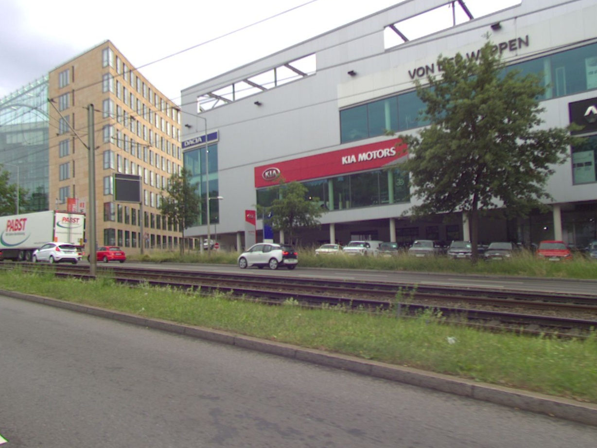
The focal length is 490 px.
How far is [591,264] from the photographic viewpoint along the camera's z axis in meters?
21.2

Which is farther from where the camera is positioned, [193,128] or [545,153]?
[193,128]

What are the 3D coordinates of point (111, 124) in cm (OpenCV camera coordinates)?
(-2555, -1322, 6633)

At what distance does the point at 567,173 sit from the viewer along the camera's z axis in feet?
101

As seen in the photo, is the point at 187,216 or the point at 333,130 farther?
the point at 333,130

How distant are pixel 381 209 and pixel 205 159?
14.6 metres

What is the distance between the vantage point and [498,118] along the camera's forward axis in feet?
69.9

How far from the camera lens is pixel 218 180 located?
5204 centimetres

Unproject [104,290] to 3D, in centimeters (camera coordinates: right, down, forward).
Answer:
(-476, 158, 1191)

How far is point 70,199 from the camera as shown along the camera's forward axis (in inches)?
2786

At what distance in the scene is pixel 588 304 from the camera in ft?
35.8

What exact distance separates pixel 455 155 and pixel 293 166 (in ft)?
79.2

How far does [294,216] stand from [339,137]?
12.7m

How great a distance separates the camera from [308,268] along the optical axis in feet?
97.7

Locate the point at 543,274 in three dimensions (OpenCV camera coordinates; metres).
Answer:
(11.05, 2.20, 21.80)

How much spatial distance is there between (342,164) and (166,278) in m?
25.3

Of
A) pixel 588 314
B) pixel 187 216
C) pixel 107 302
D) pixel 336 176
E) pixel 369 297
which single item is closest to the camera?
pixel 588 314

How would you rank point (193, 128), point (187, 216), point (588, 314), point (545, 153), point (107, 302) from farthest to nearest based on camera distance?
point (193, 128)
point (187, 216)
point (545, 153)
point (107, 302)
point (588, 314)

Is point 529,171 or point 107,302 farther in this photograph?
point 529,171

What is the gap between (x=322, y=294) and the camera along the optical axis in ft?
43.6

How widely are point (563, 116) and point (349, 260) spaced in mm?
16642

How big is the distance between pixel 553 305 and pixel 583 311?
1.84 ft

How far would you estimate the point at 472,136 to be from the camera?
1003 inches
